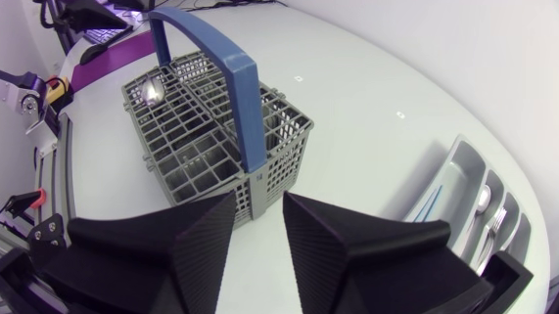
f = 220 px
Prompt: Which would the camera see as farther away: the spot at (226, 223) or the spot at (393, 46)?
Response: The spot at (393, 46)

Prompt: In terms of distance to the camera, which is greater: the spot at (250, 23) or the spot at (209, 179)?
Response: The spot at (250, 23)

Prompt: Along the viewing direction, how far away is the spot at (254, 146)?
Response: 6.2 inches

